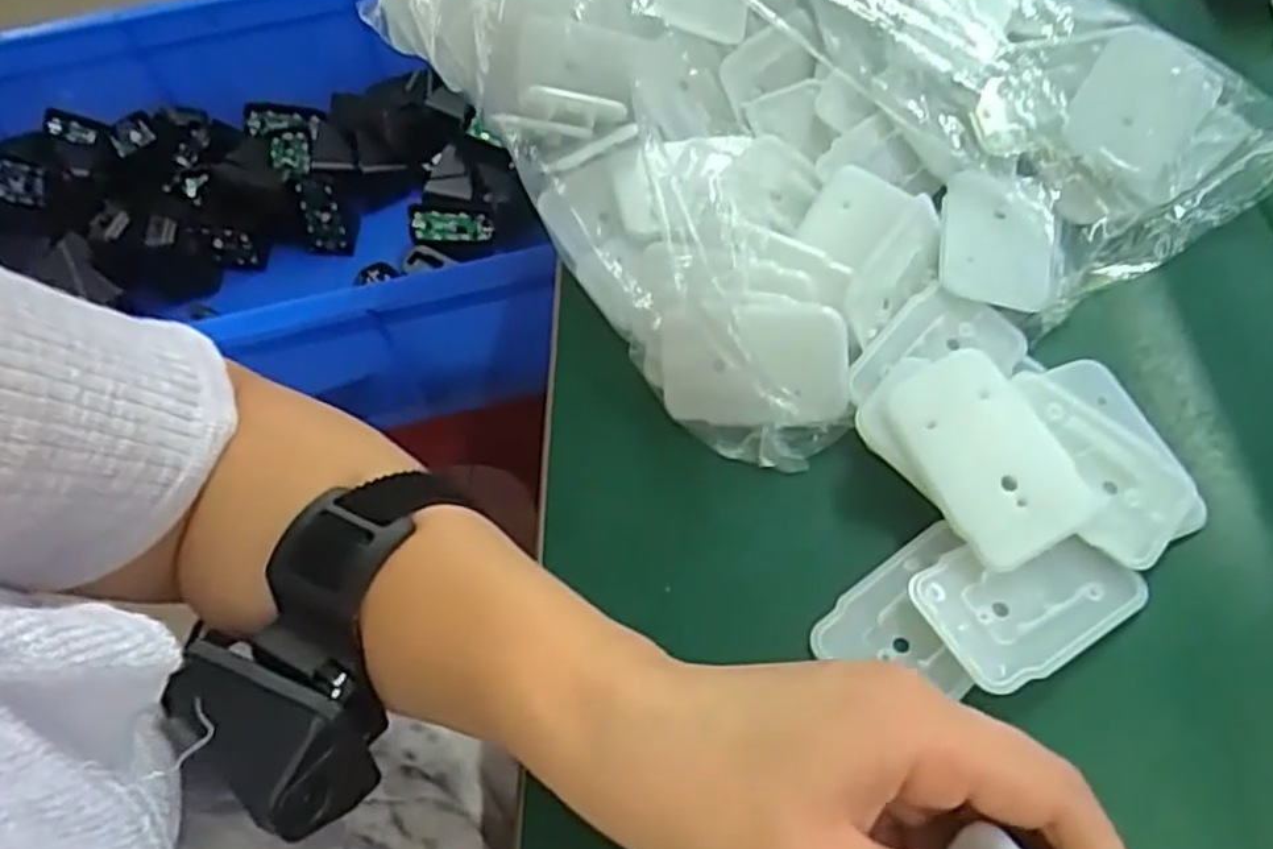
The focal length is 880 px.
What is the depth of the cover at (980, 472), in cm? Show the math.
Endpoints: (917, 369), (1052, 546)
True span ≈ 7.3 cm
Span in pixels = √((1052 - 917)² + (546 - 369)²) = 223 px
Distance from the camera = focal length · true span / span in pixels = 880 · 7.3 / 223 = 28.8 cm
